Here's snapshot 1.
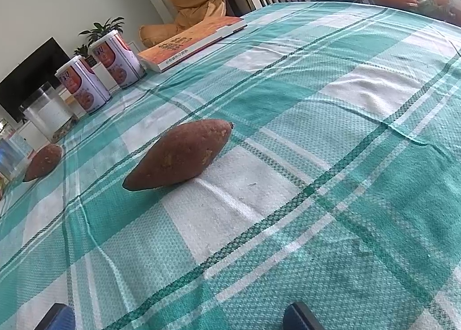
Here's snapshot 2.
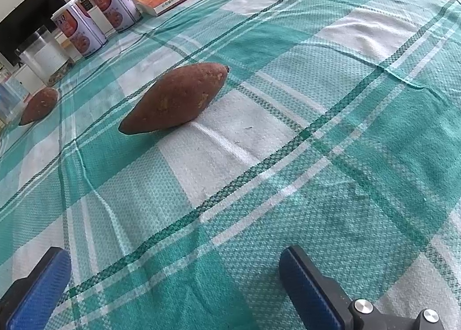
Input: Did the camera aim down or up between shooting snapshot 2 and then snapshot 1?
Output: up
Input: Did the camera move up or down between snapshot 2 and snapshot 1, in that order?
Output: up
